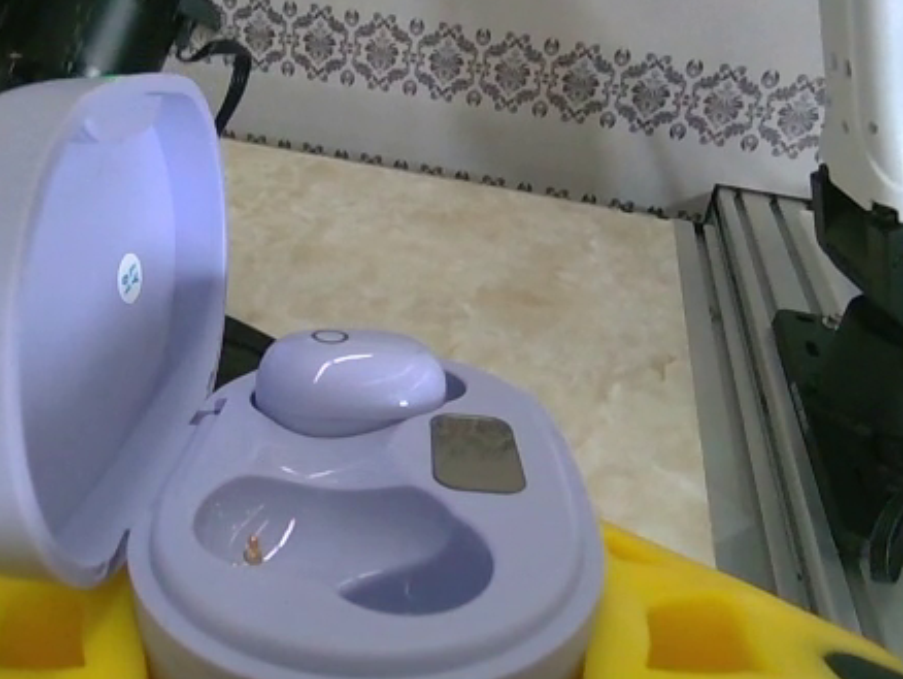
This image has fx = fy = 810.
In relation to the lilac plastic earbud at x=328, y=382, is the lid right or left in the image?

left

Relative to the photo, should the lid be pushed down or up so it arrives at the lilac charging case at x=380, y=591?

down

Which horizontal direction in the frame leads the lid to the lilac charging case at x=380, y=591?

right

in the photo, does the lilac charging case at x=380, y=591 have to go down or up to get to the lilac plastic earbud?

up

